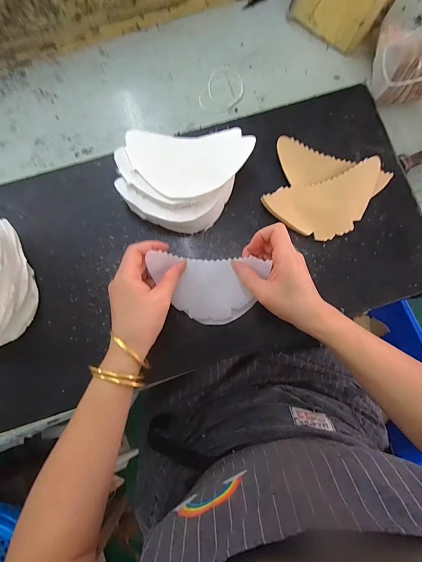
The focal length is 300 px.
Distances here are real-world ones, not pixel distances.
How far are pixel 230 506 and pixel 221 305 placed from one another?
0.633 ft

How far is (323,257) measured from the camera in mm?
380

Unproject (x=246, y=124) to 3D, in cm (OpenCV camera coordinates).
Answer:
(4.8, -21.2, 40.4)

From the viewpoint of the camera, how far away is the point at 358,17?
0.40 meters

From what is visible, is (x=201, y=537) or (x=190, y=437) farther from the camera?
(x=190, y=437)

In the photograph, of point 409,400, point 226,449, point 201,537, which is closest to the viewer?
point 201,537

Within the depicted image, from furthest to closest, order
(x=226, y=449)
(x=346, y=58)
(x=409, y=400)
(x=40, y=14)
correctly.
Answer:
(x=346, y=58), (x=40, y=14), (x=226, y=449), (x=409, y=400)

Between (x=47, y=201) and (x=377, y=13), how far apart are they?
49.8cm

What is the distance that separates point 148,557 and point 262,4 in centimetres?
69.2

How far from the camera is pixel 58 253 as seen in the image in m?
0.37

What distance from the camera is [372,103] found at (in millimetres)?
414

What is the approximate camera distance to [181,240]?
37.9 centimetres

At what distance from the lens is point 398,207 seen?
393 millimetres

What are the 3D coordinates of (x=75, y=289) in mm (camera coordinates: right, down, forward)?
(-166, 11, 365)

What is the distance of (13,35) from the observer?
42.1 centimetres

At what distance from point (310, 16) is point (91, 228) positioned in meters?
0.45

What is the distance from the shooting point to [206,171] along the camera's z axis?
35.1cm

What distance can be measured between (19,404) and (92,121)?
0.39m

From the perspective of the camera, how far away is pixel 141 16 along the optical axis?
1.516 ft

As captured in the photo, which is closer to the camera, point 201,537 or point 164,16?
point 201,537

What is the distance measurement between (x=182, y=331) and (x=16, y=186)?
0.30 meters

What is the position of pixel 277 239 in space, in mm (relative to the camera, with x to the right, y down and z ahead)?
(70, -44, 315)
